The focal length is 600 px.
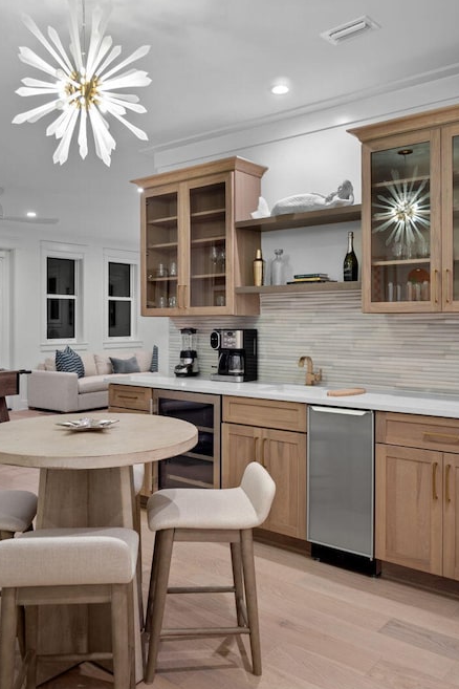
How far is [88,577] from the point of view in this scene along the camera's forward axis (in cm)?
173

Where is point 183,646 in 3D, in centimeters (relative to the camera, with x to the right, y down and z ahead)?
(-19, 124, 252)

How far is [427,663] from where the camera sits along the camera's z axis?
7.99 ft

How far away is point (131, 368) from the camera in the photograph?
9.27 m

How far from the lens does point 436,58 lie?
10.5 feet

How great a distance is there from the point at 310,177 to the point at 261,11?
141cm

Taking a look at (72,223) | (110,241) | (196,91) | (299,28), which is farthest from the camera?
(110,241)

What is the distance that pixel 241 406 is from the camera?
3.67m

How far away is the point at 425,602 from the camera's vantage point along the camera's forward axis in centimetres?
296

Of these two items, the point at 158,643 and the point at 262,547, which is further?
the point at 262,547

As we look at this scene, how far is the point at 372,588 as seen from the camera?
3.10 meters

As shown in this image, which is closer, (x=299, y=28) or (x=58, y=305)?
(x=299, y=28)

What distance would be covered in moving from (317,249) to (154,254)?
4.08ft

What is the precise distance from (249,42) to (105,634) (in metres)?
2.77

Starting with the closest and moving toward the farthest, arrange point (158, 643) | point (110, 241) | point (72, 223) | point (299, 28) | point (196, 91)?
point (158, 643)
point (299, 28)
point (196, 91)
point (72, 223)
point (110, 241)

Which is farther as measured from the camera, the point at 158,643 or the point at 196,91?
the point at 196,91

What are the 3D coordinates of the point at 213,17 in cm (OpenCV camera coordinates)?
(-8, -151, 272)

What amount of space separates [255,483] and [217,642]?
2.36 feet

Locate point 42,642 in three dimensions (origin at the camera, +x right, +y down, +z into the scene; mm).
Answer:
(-698, 1107, 2255)

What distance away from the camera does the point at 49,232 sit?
888 cm

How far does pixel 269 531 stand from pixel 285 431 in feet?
2.13

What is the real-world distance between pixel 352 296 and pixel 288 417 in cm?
90

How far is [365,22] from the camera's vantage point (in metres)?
2.79
